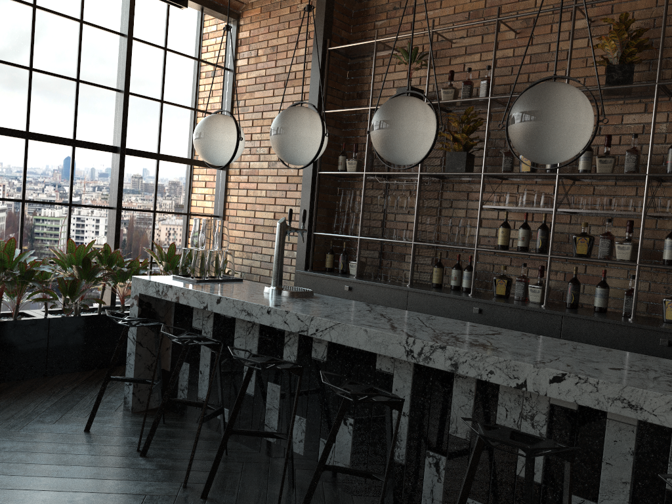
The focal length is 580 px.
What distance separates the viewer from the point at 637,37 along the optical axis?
154 inches

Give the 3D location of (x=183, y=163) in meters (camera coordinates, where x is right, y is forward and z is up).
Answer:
(-1.55, 5.90, 0.90)

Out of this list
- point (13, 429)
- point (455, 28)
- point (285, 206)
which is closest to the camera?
point (13, 429)

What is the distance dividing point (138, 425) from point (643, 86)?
3837 millimetres

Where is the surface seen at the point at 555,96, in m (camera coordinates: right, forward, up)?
(0.87, 2.29, 0.61)

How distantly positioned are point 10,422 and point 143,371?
0.81 metres

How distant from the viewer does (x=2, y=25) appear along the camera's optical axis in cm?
455

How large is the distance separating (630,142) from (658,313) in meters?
1.20

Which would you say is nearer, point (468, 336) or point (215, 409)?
point (468, 336)

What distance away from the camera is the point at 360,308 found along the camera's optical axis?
321cm

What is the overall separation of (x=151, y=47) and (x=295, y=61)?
53.8 inches

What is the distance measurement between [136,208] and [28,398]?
7.03ft

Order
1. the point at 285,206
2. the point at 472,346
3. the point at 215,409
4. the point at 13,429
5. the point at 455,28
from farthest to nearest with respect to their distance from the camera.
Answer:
the point at 285,206, the point at 455,28, the point at 13,429, the point at 215,409, the point at 472,346

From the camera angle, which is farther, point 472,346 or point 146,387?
point 146,387

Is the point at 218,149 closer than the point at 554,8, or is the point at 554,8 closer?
the point at 218,149

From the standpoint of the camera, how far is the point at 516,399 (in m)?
2.37

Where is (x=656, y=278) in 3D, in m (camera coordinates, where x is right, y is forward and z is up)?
(2.18, 3.95, -0.18)

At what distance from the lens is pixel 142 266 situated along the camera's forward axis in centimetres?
510

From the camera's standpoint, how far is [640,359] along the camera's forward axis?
239cm

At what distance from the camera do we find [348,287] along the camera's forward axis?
503 cm

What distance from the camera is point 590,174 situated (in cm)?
389

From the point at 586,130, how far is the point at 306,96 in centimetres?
361

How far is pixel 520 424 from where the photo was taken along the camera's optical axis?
2.36 metres
